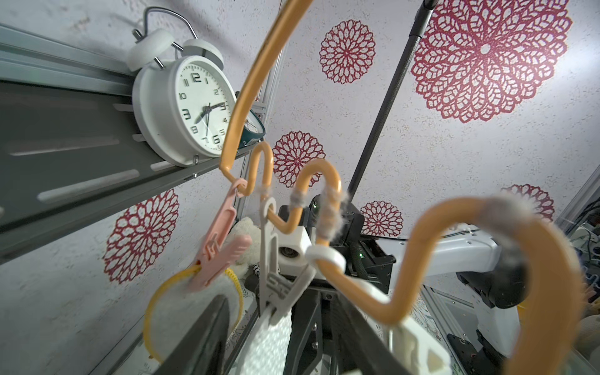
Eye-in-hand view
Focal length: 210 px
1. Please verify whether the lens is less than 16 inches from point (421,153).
No
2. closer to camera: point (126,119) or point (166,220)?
Point (126,119)
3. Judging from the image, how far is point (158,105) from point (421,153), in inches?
About 31.1 inches
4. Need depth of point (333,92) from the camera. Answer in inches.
About 28.3 inches
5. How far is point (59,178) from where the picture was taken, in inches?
About 5.9 inches
